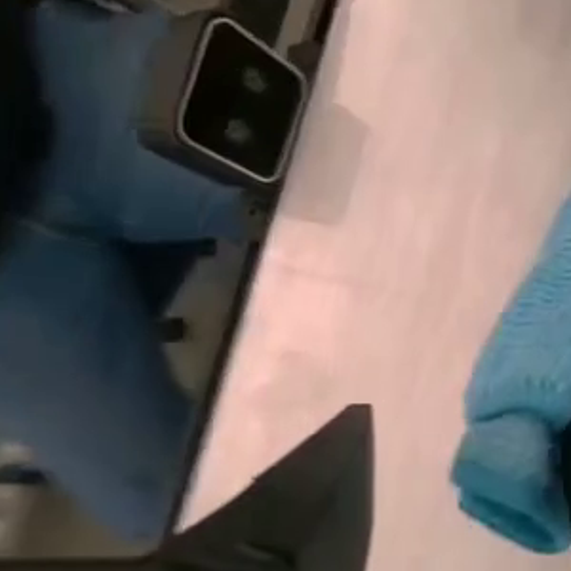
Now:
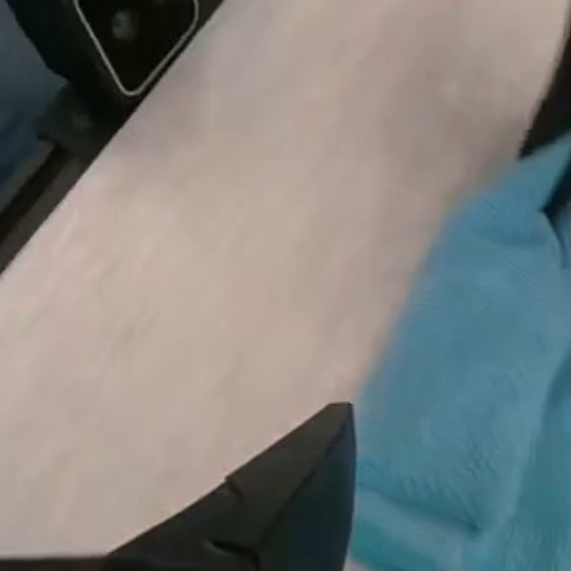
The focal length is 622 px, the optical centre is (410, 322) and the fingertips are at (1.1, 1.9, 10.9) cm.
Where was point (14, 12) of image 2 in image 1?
[177, 162]
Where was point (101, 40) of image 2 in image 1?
[226, 155]
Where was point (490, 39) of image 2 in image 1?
out of view
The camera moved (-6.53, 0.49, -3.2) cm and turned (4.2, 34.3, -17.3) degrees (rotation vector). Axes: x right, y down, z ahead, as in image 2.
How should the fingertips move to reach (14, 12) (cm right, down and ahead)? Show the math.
Match in image 1: (177, 162)
Lens distortion: small
Corrected for the turn = (177, 162) rotated by (-4.2, -34.3, 17.3) degrees = (-335, -33)
Disparity in x = -335 - 14 = -349 px
Pixels from centre = -335 - 410 = -745 px
Depth = (focal length * move right - pixels from centre * move ahead) / disparity = (622 * (-6.53) - (-745) * (-3.2)) / (-349) = (-4061.66 - 2384) / (-349) = -6445.66 / (-349) = 18.5 cm
Right of the camera: about -12.0 cm
Down from the camera: about -9.4 cm
From the fingertips = (right, down, depth) - fingertips = (-12.0, -9.4, 18.5) - (1.1, 1.9, 10.9) = (-13.1, -11.3, 7.6) cm
Would closing now pinch that exact spot? no
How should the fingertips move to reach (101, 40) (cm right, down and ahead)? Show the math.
Match in image 1: (226, 155)
Lens distortion: small
Corrected for the turn = (226, 155) rotated by (-4.2, -34.3, 17.3) degrees = (-231, 1)
Disparity in x = -231 - 101 = -332 px
Pixels from centre = -231 - 410 = -641 px
Depth = (focal length * move right - pixels from centre * move ahead) / disparity = (622 * (-6.53) - (-641) * (-3.2)) / (-332) = (-4061.66 - 2051.2) / (-332) = -6112.86 / (-332) = 18.4 cm
Right of the camera = (x - centre x) * depth / focal length = (101 - 410) * 18.4 / 622 = -9.1 cm
Down from the camera = (y - centre y) * depth / focal length = (40 - 322) * 18.4 / 622 = -8.3 cm
From the fingertips = (right, down, depth) - fingertips = (-9.1, -8.3, 18.4) - (1.1, 1.9, 10.9) = (-10.2, -10.2, 7.5) cm
Would closing now pinch that exact spot? no
